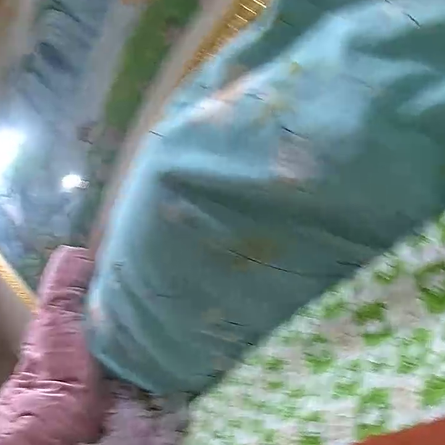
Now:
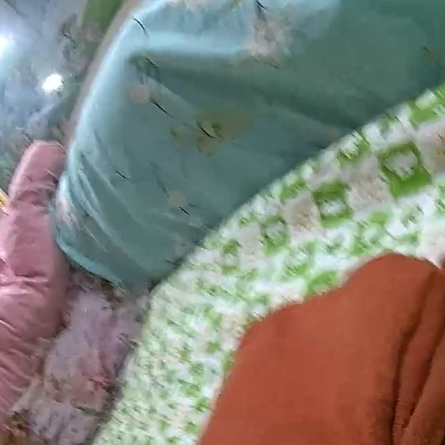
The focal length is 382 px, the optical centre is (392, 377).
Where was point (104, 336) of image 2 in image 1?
out of view
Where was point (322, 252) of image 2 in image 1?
[369, 370]
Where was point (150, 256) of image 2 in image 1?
[187, 368]
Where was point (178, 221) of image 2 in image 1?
[215, 336]
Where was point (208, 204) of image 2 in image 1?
[246, 321]
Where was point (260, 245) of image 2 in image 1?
[304, 363]
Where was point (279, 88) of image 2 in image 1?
[311, 211]
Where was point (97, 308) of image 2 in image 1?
[137, 417]
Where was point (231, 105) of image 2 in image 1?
[265, 227]
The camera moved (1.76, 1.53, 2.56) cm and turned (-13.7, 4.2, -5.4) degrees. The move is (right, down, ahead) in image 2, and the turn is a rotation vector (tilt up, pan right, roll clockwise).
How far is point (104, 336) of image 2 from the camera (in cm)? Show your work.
Match in image 1: out of view, so can't triangulate
Depth ≈ 56.0 cm
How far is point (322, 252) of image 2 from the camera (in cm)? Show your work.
Match in image 1: (369, 370)
Lens distortion: too large to triangulate
Depth ≈ 30.9 cm
